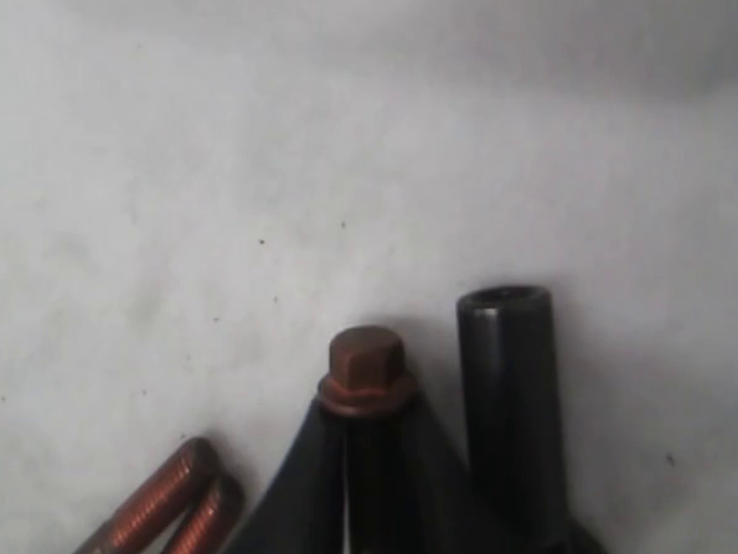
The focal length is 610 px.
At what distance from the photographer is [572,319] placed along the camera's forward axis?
0.111 m

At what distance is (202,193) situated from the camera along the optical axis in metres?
0.125

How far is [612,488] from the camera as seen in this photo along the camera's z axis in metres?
0.114

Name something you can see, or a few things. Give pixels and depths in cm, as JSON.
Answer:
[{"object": "black sleeve", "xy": [510, 389], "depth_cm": 10.2}]

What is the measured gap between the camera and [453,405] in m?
0.116

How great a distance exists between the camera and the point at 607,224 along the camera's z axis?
10.7cm

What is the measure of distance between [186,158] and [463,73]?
5.8 cm

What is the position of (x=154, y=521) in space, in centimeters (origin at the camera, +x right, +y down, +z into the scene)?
(-4.2, 4.7, 12.3)

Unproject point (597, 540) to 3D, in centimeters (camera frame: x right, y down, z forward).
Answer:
(4.2, 4.8, 11.4)

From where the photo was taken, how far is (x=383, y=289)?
117 mm

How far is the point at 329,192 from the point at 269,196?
1.2cm

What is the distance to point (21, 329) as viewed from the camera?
13.8 cm

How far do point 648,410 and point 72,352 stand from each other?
0.117 metres

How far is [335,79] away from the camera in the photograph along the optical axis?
0.116 meters

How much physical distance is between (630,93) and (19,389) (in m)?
0.140
